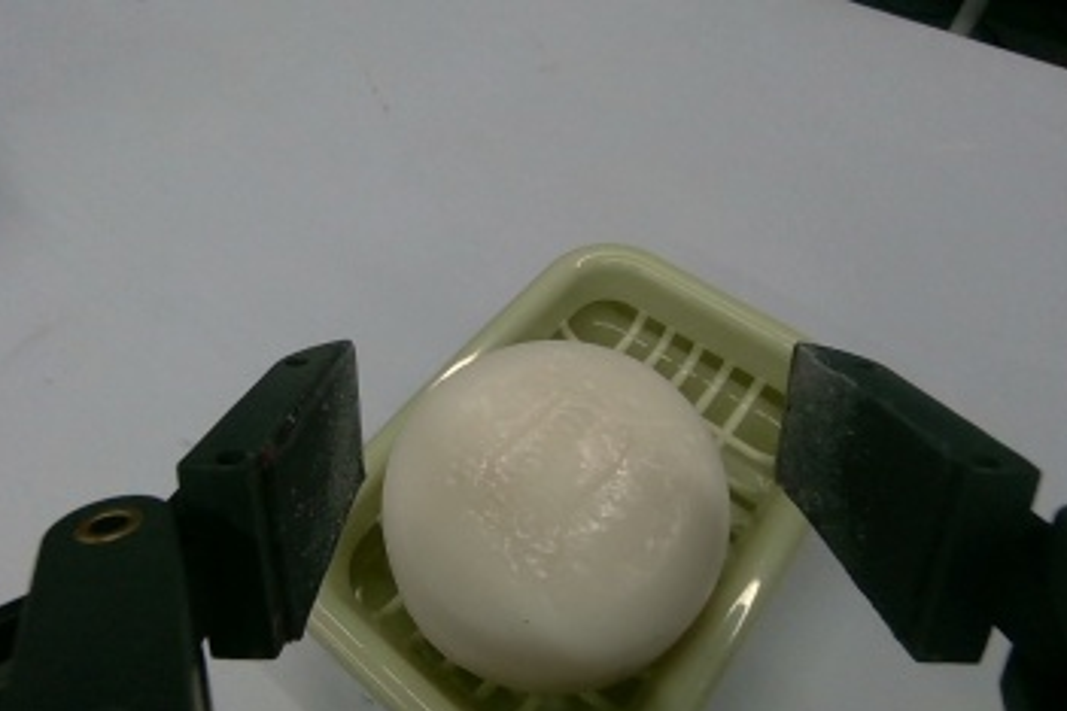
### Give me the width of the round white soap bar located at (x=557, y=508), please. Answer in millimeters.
Best guess: 63 mm.

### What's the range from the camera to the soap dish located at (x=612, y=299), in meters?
It's 0.183 m away.

